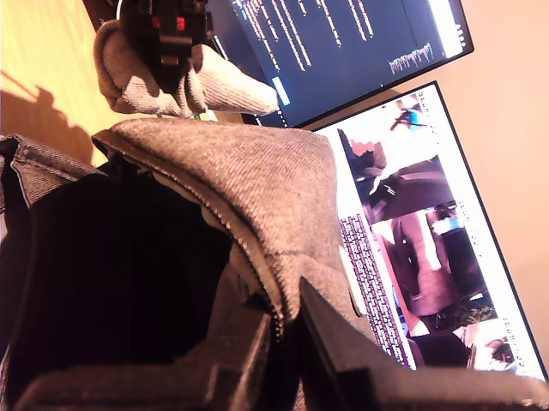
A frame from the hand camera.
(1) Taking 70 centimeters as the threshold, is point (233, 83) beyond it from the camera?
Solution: Nope
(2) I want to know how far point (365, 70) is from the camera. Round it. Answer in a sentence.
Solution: The camera sees point (365, 70) at a depth of 60 centimeters.
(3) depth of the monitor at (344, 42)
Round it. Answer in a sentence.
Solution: Along the camera's viewing axis, the monitor at (344, 42) is 59 centimeters out.
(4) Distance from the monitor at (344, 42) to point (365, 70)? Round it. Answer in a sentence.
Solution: The 3D distance between point (365, 70) and the monitor at (344, 42) comes to 5 centimeters.
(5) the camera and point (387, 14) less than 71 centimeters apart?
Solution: Yep
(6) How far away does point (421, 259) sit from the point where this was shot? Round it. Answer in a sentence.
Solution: Point (421, 259) is at a depth of 58 centimeters.
